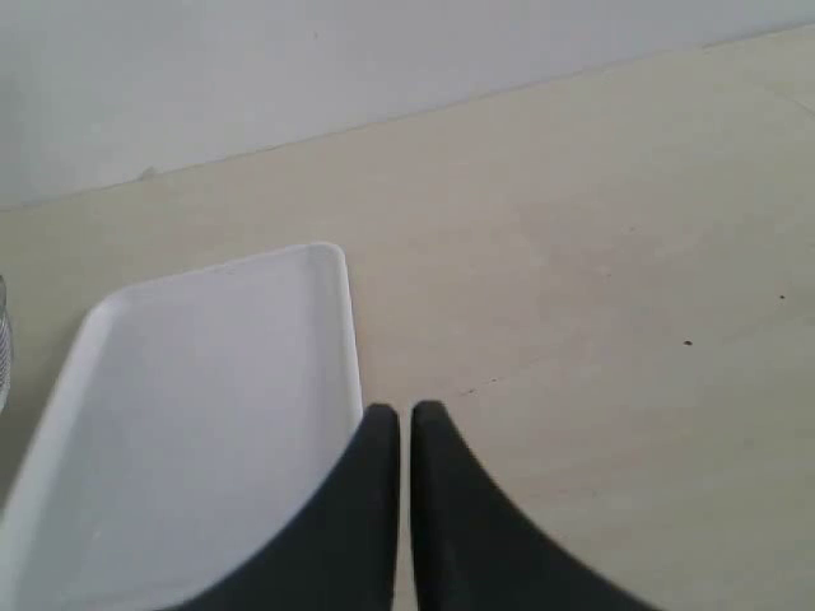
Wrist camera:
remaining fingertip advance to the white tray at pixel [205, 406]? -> ~9.1 inches
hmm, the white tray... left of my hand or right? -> left
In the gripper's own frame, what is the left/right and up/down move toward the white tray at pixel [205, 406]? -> left by 4.7 inches, then down by 5.3 inches
